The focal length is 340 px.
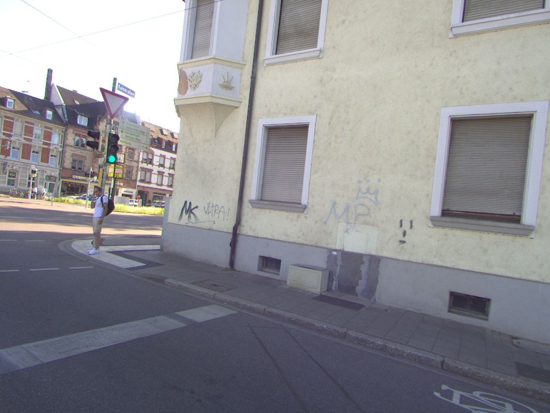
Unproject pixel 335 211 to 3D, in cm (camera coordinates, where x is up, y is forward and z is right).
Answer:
(-9, 704, 126)

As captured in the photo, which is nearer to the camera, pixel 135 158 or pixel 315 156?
pixel 315 156

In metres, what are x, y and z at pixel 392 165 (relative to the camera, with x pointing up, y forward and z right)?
(0.75, 6.57, 2.27)

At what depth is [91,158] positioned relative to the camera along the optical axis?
57949 mm

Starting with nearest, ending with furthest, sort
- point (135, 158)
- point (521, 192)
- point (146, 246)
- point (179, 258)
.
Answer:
point (521, 192) < point (179, 258) < point (146, 246) < point (135, 158)

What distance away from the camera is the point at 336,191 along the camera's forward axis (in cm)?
712

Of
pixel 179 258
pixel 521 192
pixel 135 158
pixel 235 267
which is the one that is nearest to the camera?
pixel 521 192

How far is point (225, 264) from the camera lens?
8404 millimetres

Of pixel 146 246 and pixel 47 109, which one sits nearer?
pixel 146 246

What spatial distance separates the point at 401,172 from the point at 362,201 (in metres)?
0.91

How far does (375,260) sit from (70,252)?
24.8ft

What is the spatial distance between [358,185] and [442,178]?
1528 mm

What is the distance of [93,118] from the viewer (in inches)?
2327

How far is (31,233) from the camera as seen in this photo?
11107 millimetres

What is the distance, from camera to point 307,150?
7.50 meters

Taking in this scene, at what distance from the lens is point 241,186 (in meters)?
8.27

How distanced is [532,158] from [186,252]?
7.71 meters

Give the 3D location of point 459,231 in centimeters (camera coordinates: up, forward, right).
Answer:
(-43, 588, 321)

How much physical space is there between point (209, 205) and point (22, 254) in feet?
14.2

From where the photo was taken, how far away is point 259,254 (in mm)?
7904

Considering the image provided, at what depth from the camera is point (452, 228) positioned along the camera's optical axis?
5899 mm

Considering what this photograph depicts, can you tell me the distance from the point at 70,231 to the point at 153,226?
27.6ft

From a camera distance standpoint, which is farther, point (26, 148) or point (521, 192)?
point (26, 148)
